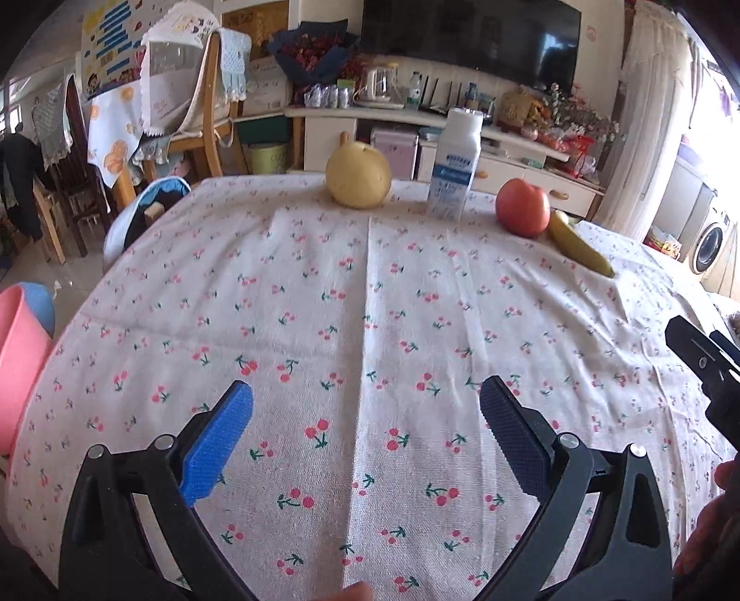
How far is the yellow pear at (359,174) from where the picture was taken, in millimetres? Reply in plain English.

290 mm or so.

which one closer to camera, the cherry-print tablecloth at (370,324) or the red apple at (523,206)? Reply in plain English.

Going with the cherry-print tablecloth.

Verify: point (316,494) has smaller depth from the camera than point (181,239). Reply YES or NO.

YES

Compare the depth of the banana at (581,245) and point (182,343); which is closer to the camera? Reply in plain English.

The closer one is point (182,343).

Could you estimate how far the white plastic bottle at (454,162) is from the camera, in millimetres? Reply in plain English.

Depth: 273 mm.

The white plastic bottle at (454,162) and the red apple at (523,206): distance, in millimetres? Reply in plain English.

Around 100 mm, point to point.

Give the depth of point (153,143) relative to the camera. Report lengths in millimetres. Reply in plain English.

The camera is 858 mm from point (153,143).

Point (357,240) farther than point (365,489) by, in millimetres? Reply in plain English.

Depth difference is 156 mm.

